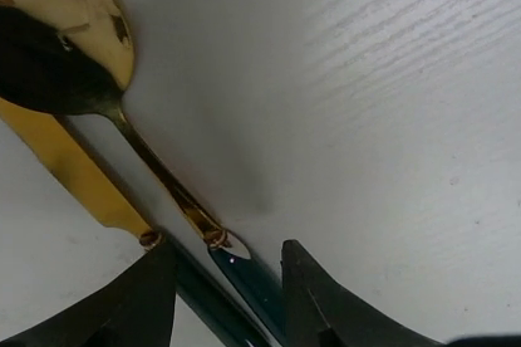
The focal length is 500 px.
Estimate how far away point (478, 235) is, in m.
0.171
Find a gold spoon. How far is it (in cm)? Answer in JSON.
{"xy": [33, 27], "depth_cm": 11.6}
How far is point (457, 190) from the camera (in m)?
0.159
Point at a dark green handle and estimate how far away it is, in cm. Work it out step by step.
Position in the image: (256, 284)
Opposite edges: (243, 299), (272, 276)
Apparent size = √((272 − 243)² + (299 − 276)²) = 37 px
Real size ≈ 1.3 cm
Depth = focal length × real size / apparent size = 500 × 1.3 / 37 = 17.6 cm
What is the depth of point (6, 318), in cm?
20.0
